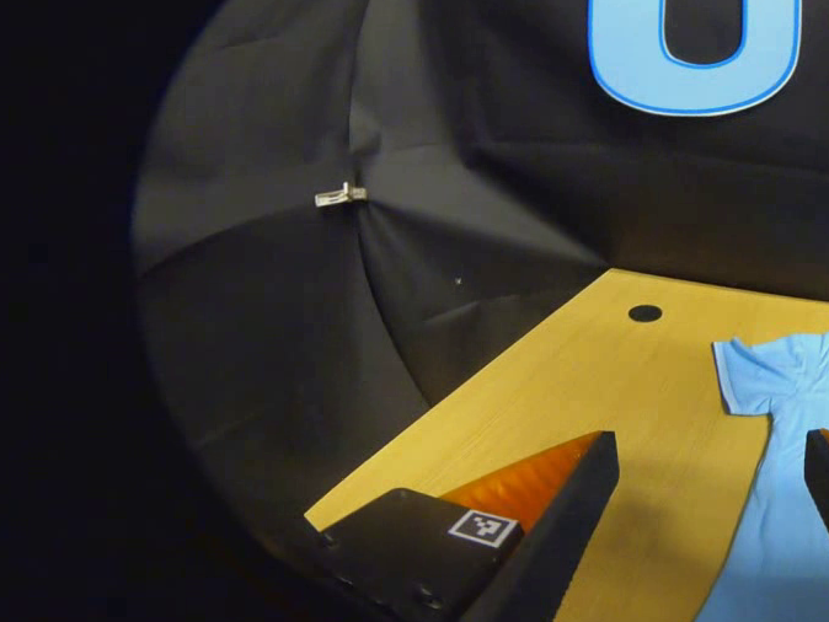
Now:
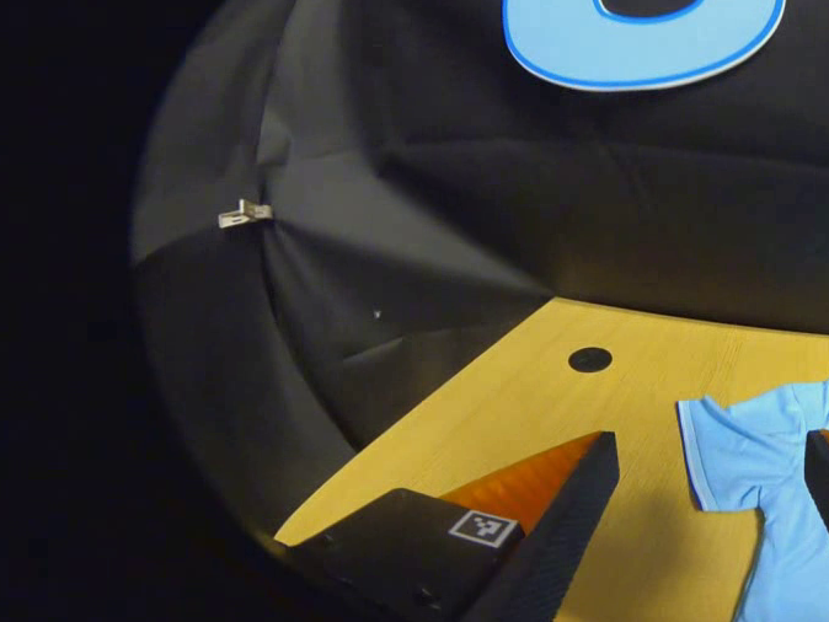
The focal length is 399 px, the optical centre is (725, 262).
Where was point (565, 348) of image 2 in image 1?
[622, 307]
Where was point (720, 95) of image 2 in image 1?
[747, 118]
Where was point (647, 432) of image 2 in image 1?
[686, 371]
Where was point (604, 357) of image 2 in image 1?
[656, 311]
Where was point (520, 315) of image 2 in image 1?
[582, 283]
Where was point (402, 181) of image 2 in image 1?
[488, 171]
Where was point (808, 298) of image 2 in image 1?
[812, 271]
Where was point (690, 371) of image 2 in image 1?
[722, 324]
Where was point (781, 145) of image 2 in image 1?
[793, 158]
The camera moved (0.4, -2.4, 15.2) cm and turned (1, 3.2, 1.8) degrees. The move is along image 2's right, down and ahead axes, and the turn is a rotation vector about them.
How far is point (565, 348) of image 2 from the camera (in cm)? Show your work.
Match in image 1: (622, 307)
Lens distortion: too large to triangulate
Estimated depth: about 44.3 cm
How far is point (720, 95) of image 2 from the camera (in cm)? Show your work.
Match in image 1: (747, 118)
Lens distortion: too large to triangulate
Estimated depth: about 31.8 cm
